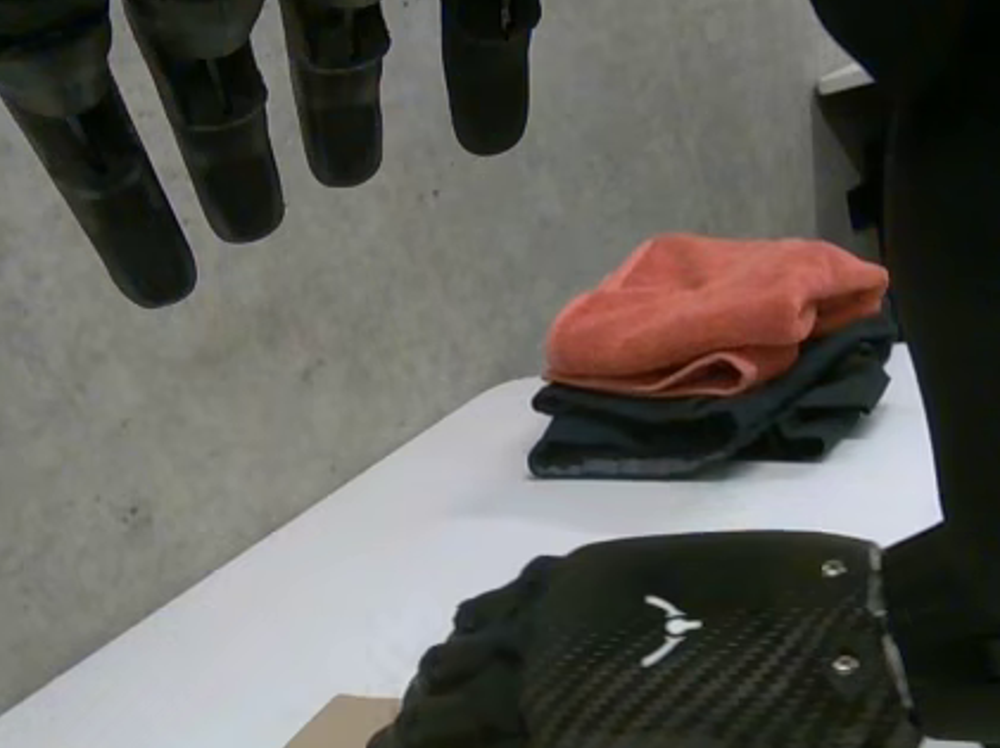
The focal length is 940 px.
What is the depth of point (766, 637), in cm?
23.7
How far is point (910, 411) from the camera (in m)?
0.623
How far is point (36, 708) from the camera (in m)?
0.636
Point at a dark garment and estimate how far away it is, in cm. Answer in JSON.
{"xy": [604, 435], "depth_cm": 67.0}
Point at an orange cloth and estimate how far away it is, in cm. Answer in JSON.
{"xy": [699, 314], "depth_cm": 61.0}
